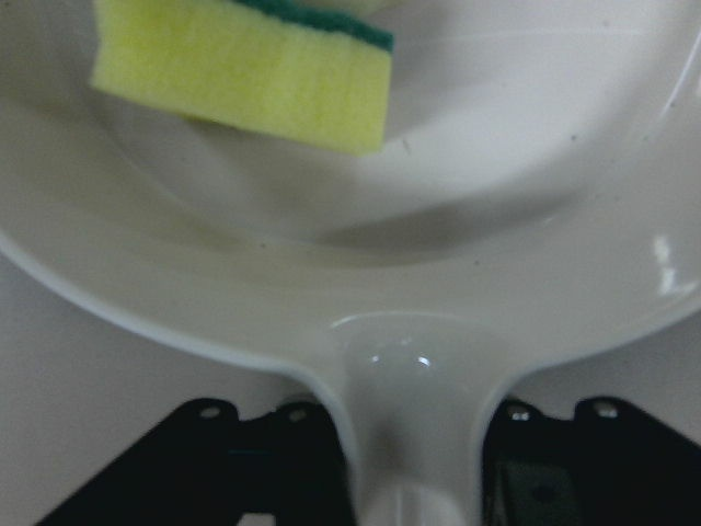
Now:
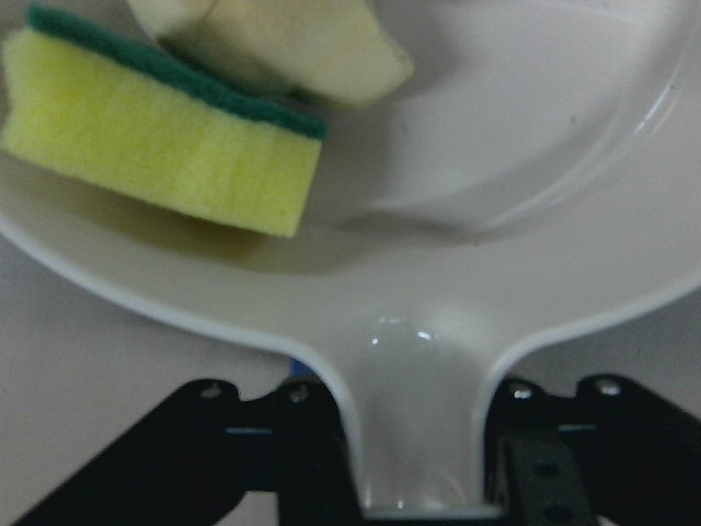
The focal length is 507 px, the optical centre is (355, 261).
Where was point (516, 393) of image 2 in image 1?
on the gripper
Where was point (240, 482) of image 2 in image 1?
on the gripper
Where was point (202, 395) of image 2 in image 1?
on the gripper
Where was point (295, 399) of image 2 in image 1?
on the gripper
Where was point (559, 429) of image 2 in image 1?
on the gripper
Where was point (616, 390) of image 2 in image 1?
on the gripper
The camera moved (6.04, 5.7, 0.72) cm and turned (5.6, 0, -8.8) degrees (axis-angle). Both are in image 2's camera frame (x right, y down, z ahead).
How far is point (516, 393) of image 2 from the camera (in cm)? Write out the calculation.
Match in image 1: it moves with the camera, so can't triangulate
Depth ≈ 11.4 cm
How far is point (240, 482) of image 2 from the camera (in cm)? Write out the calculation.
Match in image 1: it moves with the camera, so can't triangulate
Depth ≈ 10.9 cm
